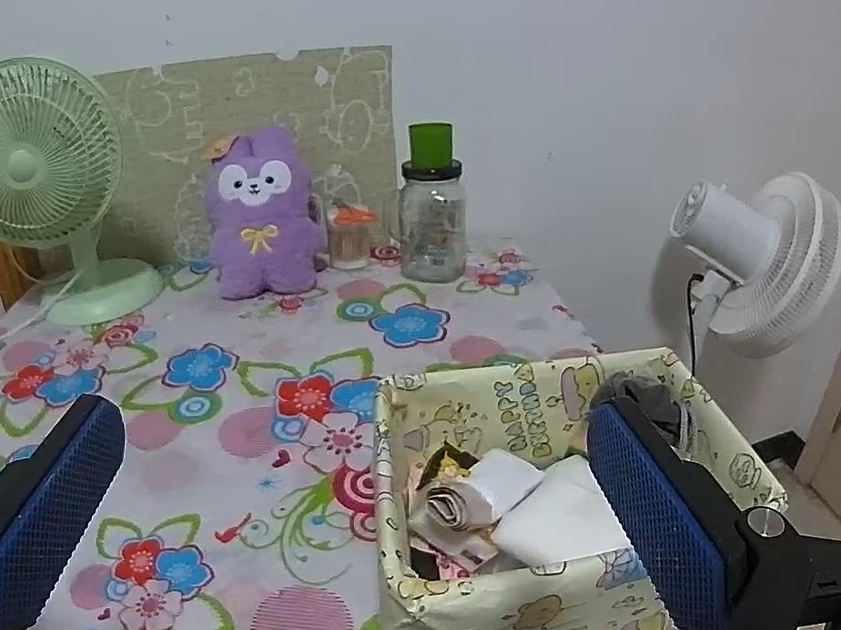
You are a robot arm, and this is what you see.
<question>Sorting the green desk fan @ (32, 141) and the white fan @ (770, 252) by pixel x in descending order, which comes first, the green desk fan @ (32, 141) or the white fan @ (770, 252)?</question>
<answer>the white fan</answer>
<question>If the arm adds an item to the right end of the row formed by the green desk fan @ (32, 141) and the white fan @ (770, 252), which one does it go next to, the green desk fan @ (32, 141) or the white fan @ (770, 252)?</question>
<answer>the white fan</answer>
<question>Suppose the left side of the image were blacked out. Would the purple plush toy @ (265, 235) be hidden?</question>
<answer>yes</answer>
